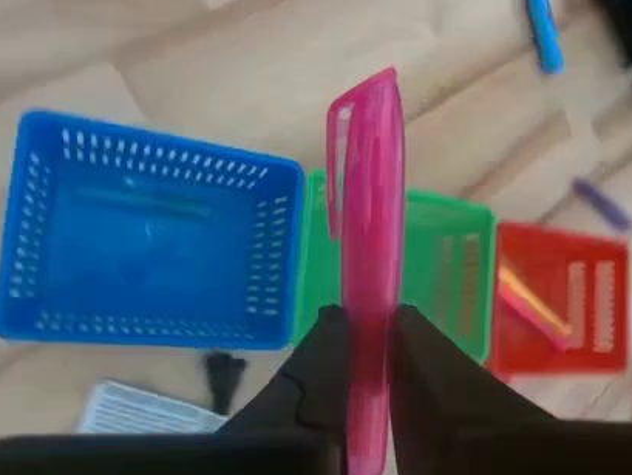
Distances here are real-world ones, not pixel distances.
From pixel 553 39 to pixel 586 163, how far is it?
0.410 ft

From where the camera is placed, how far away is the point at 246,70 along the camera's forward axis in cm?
35.9

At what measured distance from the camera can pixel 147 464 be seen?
0.04 m

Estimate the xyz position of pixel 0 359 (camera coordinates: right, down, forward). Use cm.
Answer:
(-18.0, 7.0, 28.2)

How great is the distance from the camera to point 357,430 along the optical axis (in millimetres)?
102

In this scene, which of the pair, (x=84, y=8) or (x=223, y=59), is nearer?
(x=84, y=8)

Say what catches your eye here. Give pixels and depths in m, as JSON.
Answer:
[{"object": "pink marker", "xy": [368, 257], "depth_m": 0.104}]

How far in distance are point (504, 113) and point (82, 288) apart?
0.38 metres

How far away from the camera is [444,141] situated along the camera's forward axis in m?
0.43

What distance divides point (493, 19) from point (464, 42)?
1.81 inches

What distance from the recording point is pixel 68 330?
0.839 ft

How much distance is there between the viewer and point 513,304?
0.43 meters

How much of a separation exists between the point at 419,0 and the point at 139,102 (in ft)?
0.84

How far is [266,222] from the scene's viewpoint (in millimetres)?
331

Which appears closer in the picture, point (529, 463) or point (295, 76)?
point (529, 463)

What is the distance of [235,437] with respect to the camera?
0.04 metres

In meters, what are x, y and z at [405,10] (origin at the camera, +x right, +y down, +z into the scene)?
(0.075, -0.191, 0.422)

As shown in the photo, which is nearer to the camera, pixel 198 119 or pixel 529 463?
pixel 529 463
